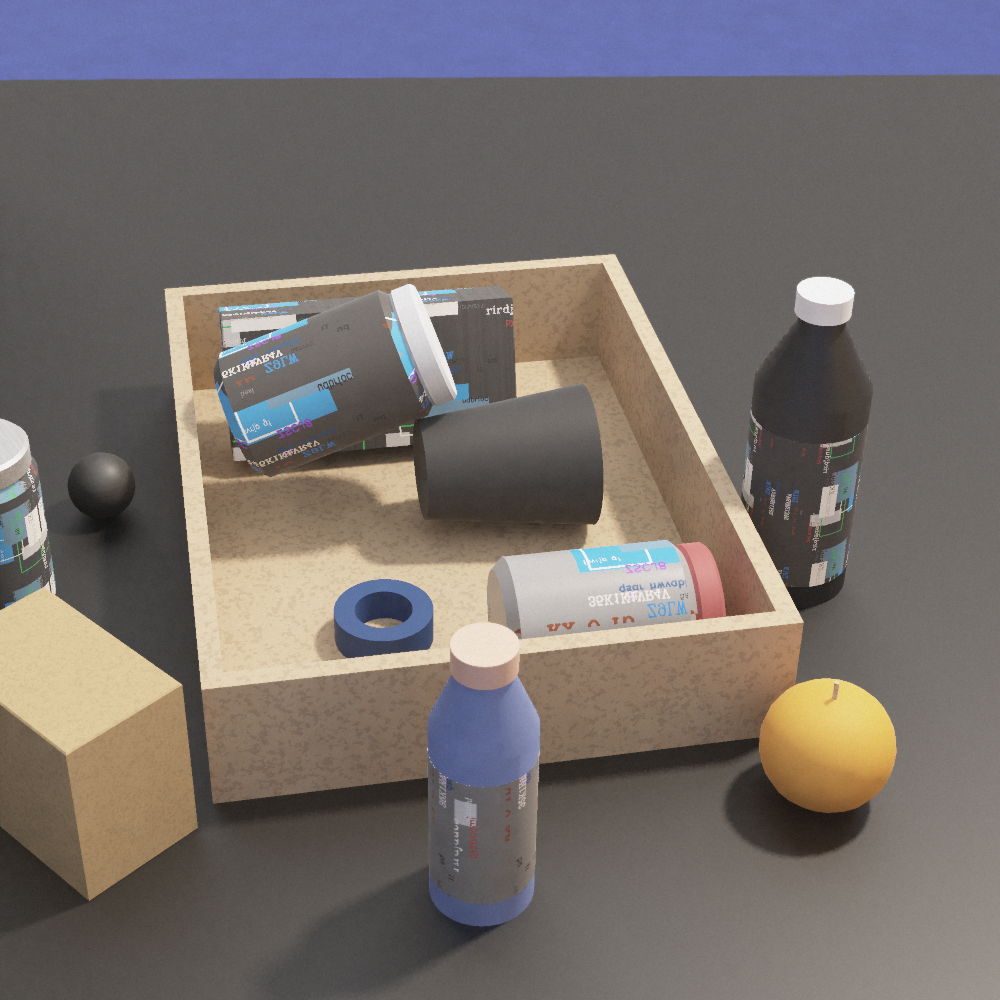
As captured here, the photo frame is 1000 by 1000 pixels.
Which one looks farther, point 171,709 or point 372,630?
point 372,630

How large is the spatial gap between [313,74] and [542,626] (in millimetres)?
2552

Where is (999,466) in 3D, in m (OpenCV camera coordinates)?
(0.318, -0.021, 1.190)

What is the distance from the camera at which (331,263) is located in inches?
55.11

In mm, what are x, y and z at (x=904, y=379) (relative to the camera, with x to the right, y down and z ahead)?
(276, -82, 1275)

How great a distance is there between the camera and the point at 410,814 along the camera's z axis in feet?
3.045

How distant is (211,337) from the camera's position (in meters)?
1.224

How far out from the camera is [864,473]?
3.875ft

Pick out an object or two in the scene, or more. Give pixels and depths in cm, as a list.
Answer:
- cup [513, 461]: 106.9 cm
- jar [333, 380]: 104.9 cm

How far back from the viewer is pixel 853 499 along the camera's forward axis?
1042 mm

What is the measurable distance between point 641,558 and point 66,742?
313mm

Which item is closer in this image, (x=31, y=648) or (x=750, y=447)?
(x=31, y=648)

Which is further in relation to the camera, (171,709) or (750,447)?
(750,447)

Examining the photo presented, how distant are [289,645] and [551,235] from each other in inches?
20.69

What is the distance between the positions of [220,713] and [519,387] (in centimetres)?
42.3

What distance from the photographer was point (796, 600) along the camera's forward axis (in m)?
1.065

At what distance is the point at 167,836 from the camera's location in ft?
2.959

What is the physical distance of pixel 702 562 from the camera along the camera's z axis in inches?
38.55
